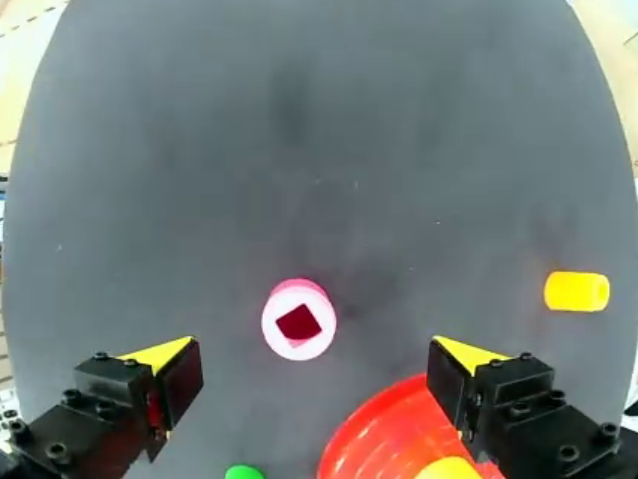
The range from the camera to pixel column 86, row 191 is 192 millimetres.
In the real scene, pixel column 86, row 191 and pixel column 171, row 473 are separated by 226 millimetres, point to point.
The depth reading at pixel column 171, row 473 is 175 millimetres.
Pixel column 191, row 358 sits 101 millimetres from the camera.
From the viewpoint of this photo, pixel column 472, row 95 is 216 millimetres away.
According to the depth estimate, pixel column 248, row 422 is 184 millimetres from the camera.
